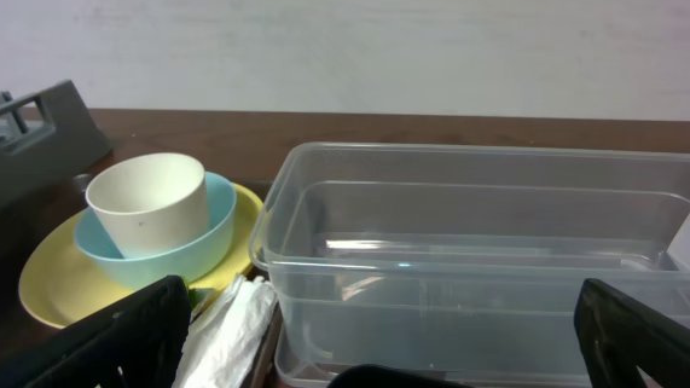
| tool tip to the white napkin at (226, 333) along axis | 111 millimetres |
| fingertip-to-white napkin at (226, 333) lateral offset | 97 millimetres to the left |
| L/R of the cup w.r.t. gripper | left |
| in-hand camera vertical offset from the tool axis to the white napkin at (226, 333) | 128 millimetres down |
